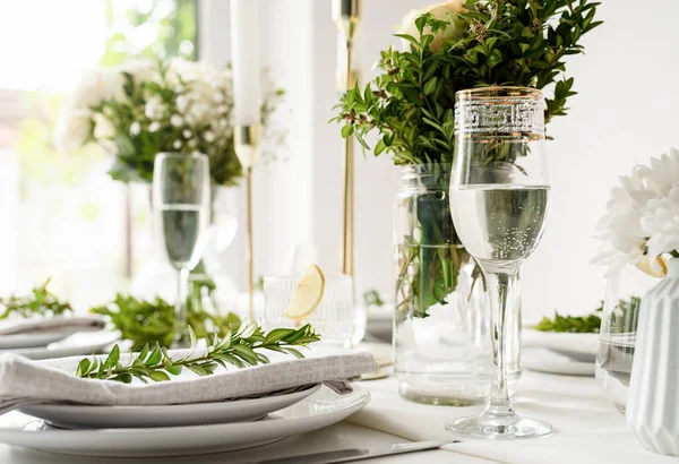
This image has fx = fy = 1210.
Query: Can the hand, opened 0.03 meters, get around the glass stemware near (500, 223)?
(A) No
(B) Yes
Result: (A)
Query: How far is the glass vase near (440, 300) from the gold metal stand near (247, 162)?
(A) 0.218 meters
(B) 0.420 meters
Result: (B)
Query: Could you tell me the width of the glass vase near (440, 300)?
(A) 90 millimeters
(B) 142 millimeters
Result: (A)
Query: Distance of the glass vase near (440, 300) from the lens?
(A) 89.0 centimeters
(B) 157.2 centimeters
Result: (A)
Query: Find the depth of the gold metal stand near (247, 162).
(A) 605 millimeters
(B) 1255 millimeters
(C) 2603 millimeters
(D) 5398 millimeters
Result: (B)
